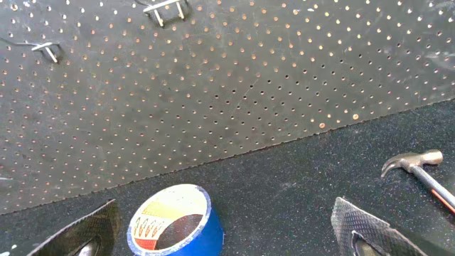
If the image were rotated 180 degrees, which side of the hammer seen at 419,161 would the blue tape roll seen at 174,229 be on, left or right?
[A] left [B] right
-> B
Which is safer from a crop that removes the top part of the photo, the hammer seen at 419,161 or the blue tape roll seen at 174,229?
[A] the hammer [B] the blue tape roll
-> B
If a printed copy of the photo were rotated by 180 degrees once, where would the hammer seen at 419,161 be, left or right?
[A] left [B] right
-> A
Treating the picture as a map oriented with north at the top, which is further south: the blue tape roll seen at 174,229 or the hammer seen at 419,161?
[A] the hammer [B] the blue tape roll
-> B
